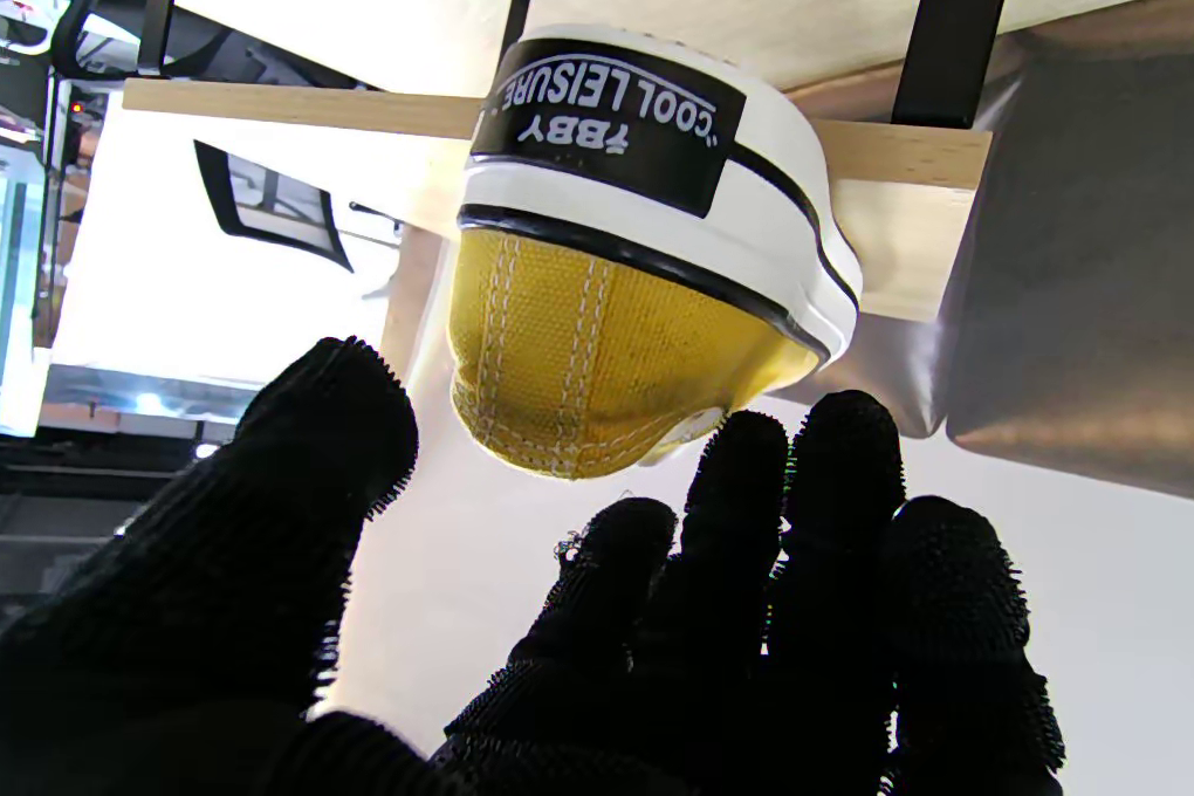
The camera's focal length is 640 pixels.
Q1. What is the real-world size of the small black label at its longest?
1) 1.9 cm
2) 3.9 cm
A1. 2)

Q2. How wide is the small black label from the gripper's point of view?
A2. 2.0 cm.

